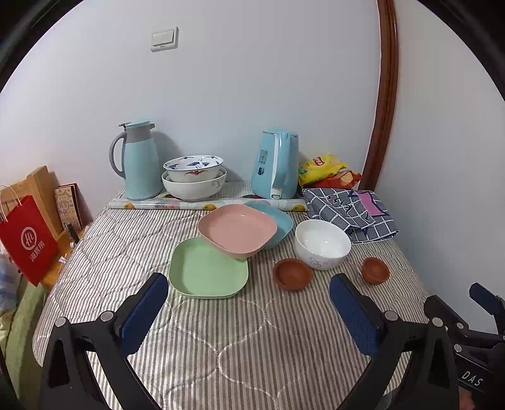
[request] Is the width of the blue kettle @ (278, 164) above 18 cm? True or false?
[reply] false
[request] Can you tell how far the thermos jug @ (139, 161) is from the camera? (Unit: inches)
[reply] 18.7 in
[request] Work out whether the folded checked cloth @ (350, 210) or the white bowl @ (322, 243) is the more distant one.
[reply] the folded checked cloth
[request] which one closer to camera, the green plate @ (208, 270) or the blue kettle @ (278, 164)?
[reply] the green plate
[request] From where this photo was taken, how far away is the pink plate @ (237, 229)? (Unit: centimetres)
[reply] 40.7 cm
